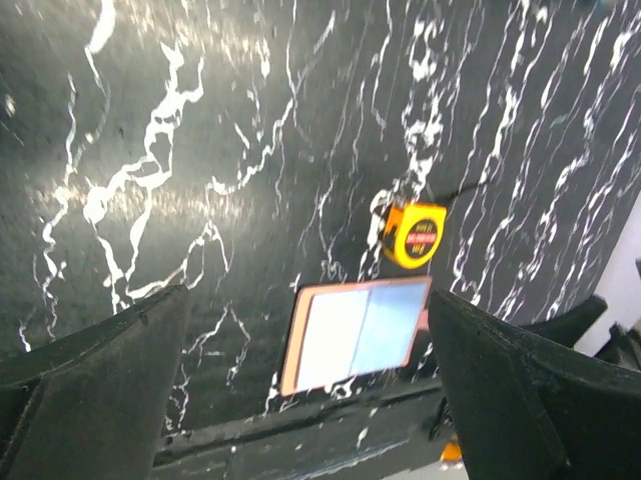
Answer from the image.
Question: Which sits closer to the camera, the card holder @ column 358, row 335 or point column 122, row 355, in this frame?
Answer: Point column 122, row 355.

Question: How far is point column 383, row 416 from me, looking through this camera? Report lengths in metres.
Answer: 0.500 m.

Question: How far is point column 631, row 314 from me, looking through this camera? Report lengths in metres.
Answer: 0.717 m.

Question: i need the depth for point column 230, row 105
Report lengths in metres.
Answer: 0.267 m.

